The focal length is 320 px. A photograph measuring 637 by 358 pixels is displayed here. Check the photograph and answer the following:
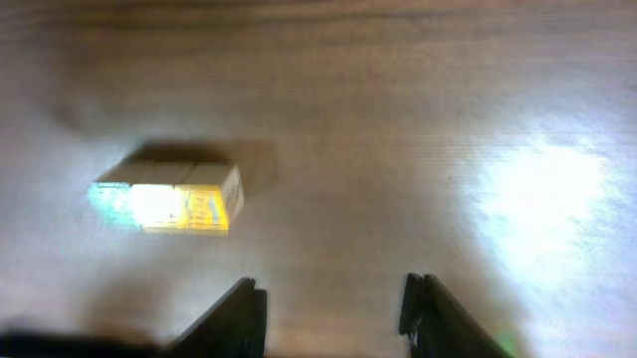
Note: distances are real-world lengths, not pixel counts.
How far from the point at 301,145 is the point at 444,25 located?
0.103 metres

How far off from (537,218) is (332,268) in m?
0.148

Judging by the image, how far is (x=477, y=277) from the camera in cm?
24.2

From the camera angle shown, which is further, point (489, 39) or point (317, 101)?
point (317, 101)

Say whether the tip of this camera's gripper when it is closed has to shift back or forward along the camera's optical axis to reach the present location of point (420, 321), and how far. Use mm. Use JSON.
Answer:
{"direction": "back", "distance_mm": 18}

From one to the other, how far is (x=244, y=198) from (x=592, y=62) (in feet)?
0.710

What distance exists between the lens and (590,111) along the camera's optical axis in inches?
6.70

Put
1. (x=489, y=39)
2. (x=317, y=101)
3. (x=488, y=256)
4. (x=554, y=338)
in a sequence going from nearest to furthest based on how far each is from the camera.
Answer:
(x=489, y=39)
(x=317, y=101)
(x=488, y=256)
(x=554, y=338)

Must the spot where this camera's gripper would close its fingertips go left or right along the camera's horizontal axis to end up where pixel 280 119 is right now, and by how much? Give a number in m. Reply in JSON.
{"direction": "left", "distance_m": 0.022}

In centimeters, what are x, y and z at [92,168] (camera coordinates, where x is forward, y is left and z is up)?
(24.3, 17.0, 0.7)

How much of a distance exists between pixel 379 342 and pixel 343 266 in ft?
0.336

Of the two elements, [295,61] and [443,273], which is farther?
[443,273]

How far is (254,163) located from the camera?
8.61 inches

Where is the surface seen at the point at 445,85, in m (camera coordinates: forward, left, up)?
(0.174, -0.070, 0.050)

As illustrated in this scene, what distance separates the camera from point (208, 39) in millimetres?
181

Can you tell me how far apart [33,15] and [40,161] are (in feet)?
0.367

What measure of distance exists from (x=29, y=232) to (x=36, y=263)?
0.044 metres

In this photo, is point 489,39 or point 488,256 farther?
point 488,256

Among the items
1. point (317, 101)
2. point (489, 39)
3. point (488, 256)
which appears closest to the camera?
point (489, 39)

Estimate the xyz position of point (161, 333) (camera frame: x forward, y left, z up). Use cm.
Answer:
(35.2, 16.9, -17.1)

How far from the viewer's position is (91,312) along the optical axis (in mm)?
352

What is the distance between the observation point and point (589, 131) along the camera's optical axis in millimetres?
175

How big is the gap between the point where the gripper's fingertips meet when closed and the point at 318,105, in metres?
0.124

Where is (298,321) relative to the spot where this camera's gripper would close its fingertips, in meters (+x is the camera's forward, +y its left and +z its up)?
(0.207, 0.016, -0.100)

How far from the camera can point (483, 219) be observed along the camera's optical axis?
0.214 meters

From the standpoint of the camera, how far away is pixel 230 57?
184 mm

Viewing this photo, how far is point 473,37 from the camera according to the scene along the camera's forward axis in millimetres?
160
